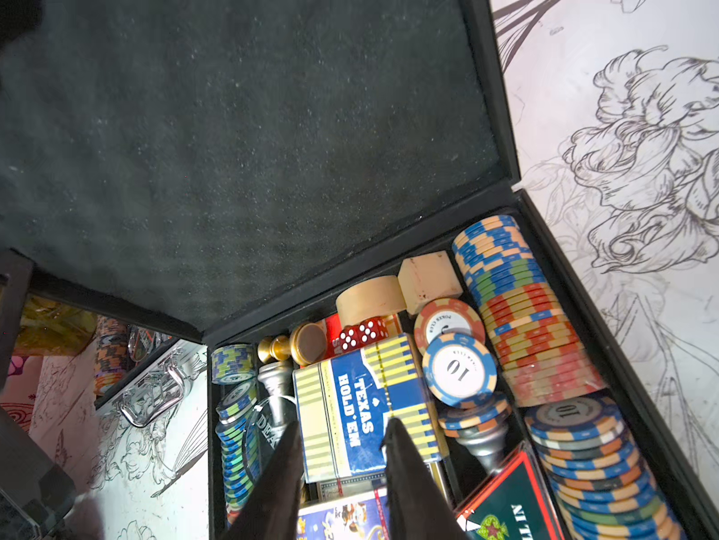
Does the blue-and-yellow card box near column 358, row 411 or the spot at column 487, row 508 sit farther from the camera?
the blue-and-yellow card box near column 358, row 411
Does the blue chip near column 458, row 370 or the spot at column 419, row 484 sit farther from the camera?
the blue chip near column 458, row 370
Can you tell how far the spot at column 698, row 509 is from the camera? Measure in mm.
126 millimetres
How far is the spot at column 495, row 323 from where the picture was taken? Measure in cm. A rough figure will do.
17 centimetres
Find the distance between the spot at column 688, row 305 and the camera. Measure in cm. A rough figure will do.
17 centimetres
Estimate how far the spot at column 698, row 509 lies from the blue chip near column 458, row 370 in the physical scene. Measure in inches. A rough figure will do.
4 inches
